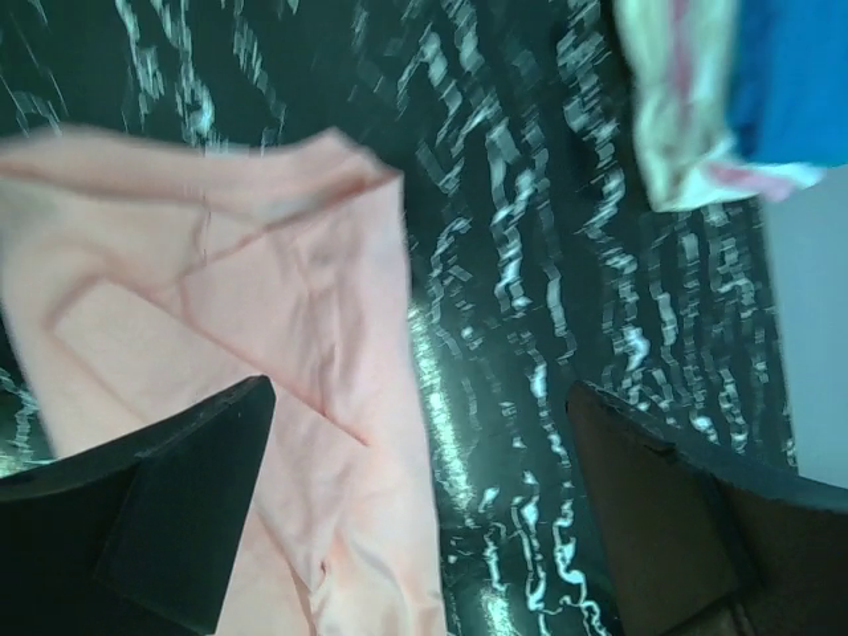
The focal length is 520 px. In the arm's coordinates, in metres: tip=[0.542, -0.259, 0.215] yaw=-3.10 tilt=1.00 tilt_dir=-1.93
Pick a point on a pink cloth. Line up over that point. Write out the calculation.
Pink cloth: at (168, 272)
Spot straight below the gripper: (261, 358)
Offset right in the picture ≈ -0.051 m
Offset up in the picture ≈ 0.048 m
Picture right, in the arm's axes = (cos(yaw), sin(yaw)) = (cos(-3.10), sin(-3.10)) = (-0.999, -0.042)
Picture up, in the arm's axes = (-sin(yaw), cos(yaw)) = (0.042, -0.999)
Move = offset right × picture right + offset up × picture up = -0.051 × (-0.999, -0.042) + 0.048 × (0.042, -0.999) = (0.053, -0.046) m
Target = tip + move = (0.542, -0.259) + (0.053, -0.046) = (0.595, -0.305) m
Length of the move = √(0.053² + (-0.046)²) = 0.070 m
Lined up to begin with (within 0.02 m)? 0.070 ≥ 0.02, so no
